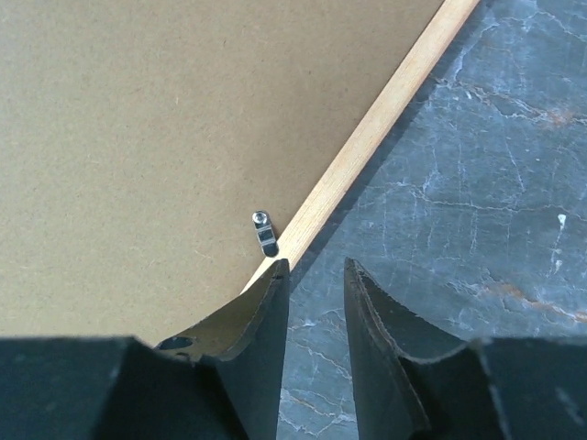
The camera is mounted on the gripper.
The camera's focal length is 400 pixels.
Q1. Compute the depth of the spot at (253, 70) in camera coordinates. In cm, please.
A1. Roughly 19.5 centimetres from the viewpoint.

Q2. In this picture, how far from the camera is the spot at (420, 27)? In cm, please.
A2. Approximately 19.3 centimetres.

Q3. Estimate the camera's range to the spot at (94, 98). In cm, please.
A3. That's 19.2 centimetres.

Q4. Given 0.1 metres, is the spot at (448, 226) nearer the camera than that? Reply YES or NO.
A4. NO.

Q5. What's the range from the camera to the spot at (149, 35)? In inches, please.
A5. Close to 7.6 inches.

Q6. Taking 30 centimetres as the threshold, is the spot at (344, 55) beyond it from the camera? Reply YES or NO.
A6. NO.

